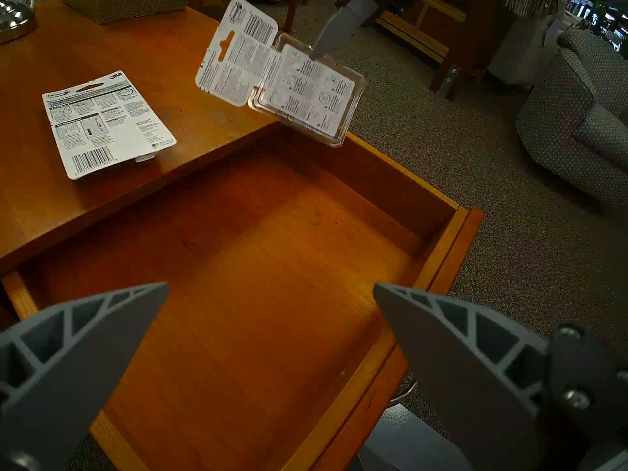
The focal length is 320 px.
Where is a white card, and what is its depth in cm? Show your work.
Position in the image: (104, 125)
Opposite edges: (54, 139), (151, 109)
Size in pixels = √((151 − 54)² + (139 − 109)²) = 102 px
Real size ≈ 9.8 cm
Depth = focal length × real size ÷ size in pixels = 320 × 9.8 ÷ 102 = 30.7 cm
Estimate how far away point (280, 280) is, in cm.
36.8
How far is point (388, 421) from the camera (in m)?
0.639
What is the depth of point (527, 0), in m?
1.453
